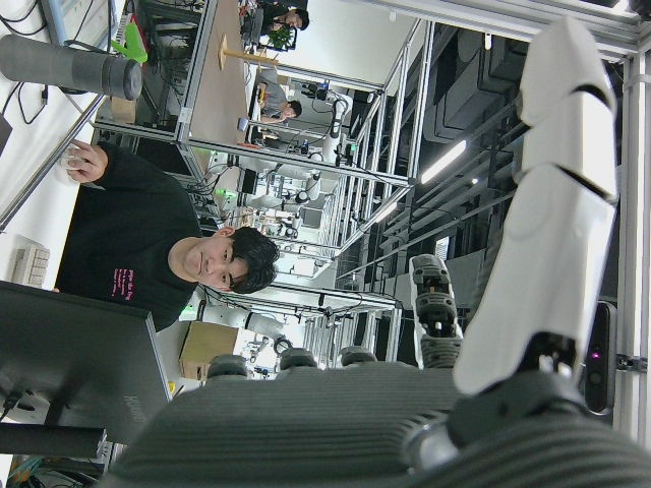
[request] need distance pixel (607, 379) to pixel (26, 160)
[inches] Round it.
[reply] Around 43 in.
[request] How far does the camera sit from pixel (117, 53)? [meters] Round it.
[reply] Roughly 1.21 m.
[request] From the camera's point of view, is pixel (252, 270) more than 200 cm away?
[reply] no
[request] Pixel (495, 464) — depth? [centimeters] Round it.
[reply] Around 9 cm.
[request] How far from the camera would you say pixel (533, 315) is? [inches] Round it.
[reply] Somewhere near 4 in.
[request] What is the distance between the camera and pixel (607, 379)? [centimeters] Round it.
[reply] Around 50 cm.
